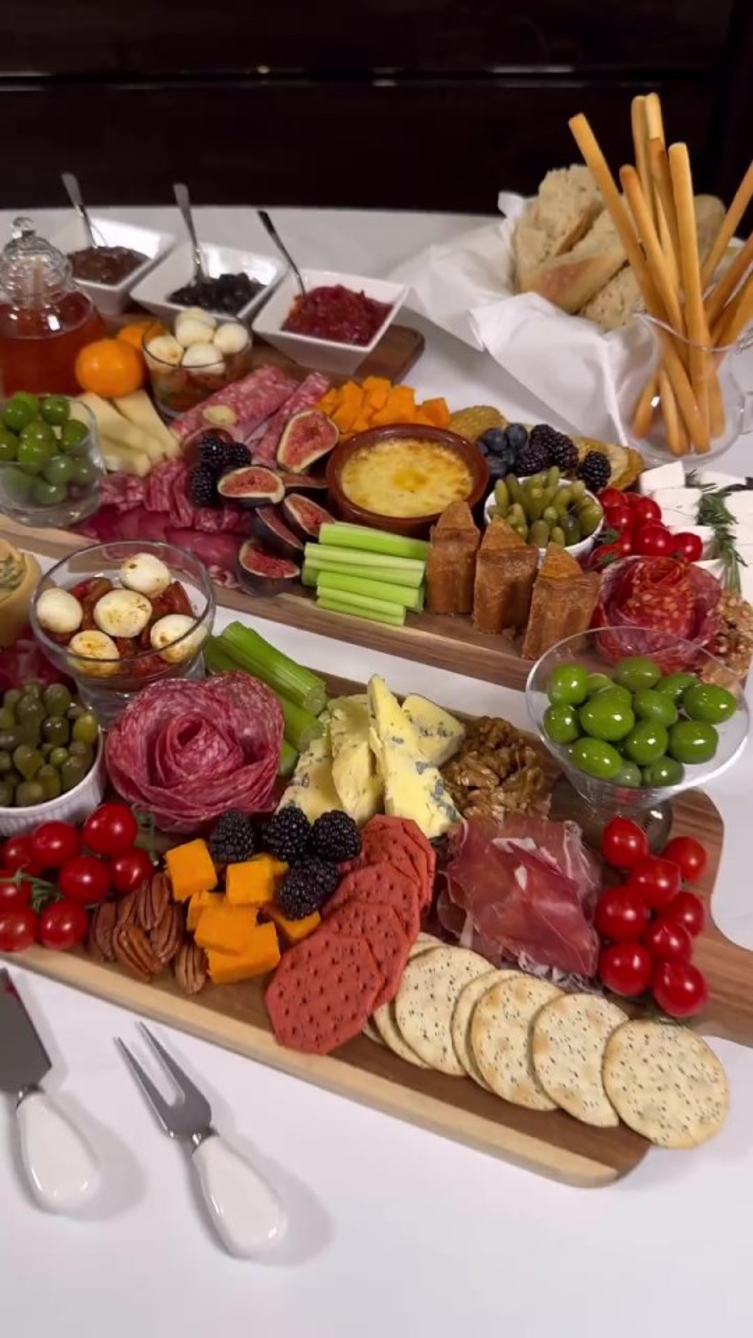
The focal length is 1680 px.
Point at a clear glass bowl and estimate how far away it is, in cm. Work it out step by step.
Location: (144, 665)
Endpoints: (84, 703), (173, 547)
Size in pixels = √((173 - 84)² + (703 - 547)²) = 180 px
True size ≈ 9.4 cm
Depth = focal length × true size / size in pixels = 1680 × 9.4 / 180 = 87.7 cm
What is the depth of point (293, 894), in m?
0.778
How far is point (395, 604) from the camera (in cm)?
95.6
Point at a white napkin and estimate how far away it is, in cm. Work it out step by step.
Location: (530, 328)
Endpoints: (430, 250), (630, 409)
Size in pixels = √((630 - 430)² + (409 - 250)²) = 256 px
True size ≈ 16.4 cm
Depth = focal length × true size / size in pixels = 1680 × 16.4 / 256 = 107.6 cm
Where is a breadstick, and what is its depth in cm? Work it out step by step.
Location: (642, 278)
Endpoints: (580, 113), (706, 448)
Size in pixels = √((706 - 580)² + (448 - 113)²) = 358 px
True size ≈ 21.2 cm
Depth = focal length × true size / size in pixels = 1680 × 21.2 / 358 = 99.5 cm
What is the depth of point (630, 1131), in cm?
74.2
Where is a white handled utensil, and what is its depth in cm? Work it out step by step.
Location: (215, 1163)
Endpoints: (142, 1023), (268, 1249)
Size in pixels = √((268 - 142)² + (1249 - 1023)²) = 259 px
True size ≈ 11.0 cm
Depth = focal length × true size / size in pixels = 1680 × 11.0 / 259 = 71.4 cm
